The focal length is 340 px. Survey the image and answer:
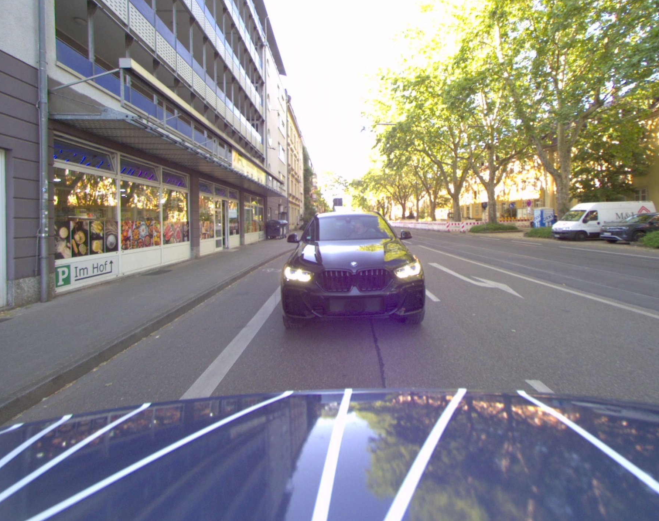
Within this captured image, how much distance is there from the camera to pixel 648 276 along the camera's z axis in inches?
327

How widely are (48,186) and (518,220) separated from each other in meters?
43.3

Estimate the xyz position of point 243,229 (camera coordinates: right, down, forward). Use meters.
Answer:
(-4.64, -1.78, 18.63)

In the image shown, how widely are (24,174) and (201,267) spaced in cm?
582

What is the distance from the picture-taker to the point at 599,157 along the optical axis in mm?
27483

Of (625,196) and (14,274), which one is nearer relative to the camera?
(14,274)

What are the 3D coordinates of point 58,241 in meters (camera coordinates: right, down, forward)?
(-4.99, -0.39, 6.54)

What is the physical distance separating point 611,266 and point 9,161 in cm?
1453

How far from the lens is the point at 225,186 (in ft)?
50.7

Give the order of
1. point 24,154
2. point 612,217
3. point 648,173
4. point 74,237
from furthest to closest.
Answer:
point 648,173 → point 612,217 → point 74,237 → point 24,154

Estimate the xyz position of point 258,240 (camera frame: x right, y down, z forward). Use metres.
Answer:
(-4.66, -1.39, 22.72)

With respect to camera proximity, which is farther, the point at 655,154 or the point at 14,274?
the point at 655,154

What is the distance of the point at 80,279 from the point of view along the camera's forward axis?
7133 millimetres

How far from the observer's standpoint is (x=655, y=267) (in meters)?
9.45

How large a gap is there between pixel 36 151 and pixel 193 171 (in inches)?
228

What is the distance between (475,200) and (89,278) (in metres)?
66.4

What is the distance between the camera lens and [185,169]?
10937mm

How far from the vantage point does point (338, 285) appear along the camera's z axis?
4364 mm

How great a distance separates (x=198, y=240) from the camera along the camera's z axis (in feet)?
41.2

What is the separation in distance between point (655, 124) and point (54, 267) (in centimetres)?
4054

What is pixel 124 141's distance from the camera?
692cm

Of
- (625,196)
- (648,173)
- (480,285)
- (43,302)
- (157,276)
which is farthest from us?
(625,196)

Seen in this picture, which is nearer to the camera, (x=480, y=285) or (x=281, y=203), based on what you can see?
(x=480, y=285)
